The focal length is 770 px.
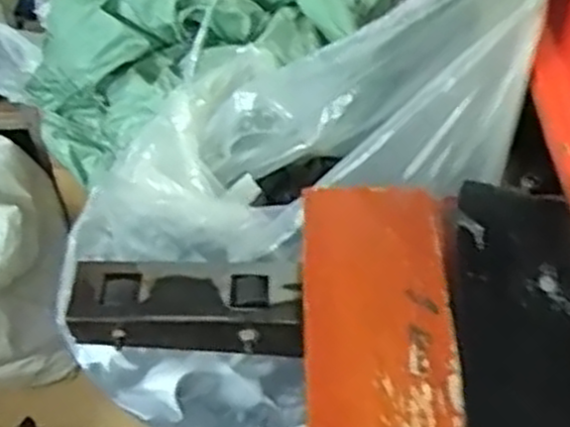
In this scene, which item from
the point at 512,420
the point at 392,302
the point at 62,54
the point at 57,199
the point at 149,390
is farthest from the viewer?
the point at 57,199

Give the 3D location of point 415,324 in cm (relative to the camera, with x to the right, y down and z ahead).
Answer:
(10.1, 8.6, 61.4)

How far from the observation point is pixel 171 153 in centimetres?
91.7

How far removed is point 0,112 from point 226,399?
97.2 centimetres

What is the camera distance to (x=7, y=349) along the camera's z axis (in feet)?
5.007

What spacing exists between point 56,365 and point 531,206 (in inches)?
48.38

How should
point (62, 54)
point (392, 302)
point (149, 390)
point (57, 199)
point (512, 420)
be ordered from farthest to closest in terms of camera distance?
point (57, 199)
point (62, 54)
point (149, 390)
point (392, 302)
point (512, 420)

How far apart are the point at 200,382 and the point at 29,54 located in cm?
80.5

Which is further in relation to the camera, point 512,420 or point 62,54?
point 62,54

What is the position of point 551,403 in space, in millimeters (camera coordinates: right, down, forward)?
(193, 137, 582)

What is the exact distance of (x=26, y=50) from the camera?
141.2 centimetres

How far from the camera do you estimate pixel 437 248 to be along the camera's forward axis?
2.156 ft

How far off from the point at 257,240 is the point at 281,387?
9.70 inches

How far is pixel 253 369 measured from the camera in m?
0.910

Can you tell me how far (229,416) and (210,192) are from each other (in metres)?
0.276

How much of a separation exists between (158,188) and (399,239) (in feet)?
1.145

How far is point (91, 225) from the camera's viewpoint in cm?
93.5

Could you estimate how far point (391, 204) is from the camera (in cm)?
69.5

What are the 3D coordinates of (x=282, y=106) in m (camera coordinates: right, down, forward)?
(-0.004, -0.123, 0.874)

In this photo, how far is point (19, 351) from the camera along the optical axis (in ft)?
5.041

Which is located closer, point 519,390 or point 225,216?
point 519,390

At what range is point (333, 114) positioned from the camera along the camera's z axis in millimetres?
889
